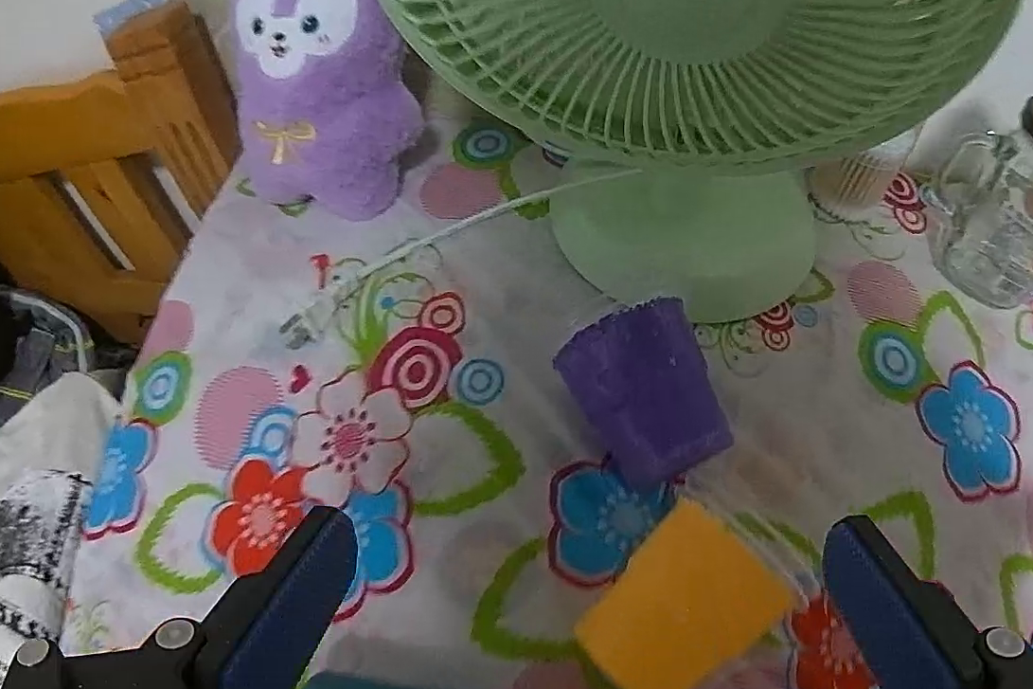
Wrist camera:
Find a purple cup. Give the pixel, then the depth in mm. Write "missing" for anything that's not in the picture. (644, 392), 249 mm
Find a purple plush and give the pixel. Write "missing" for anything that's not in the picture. (315, 63)
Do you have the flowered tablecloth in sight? yep
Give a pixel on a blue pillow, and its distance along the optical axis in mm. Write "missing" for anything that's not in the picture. missing
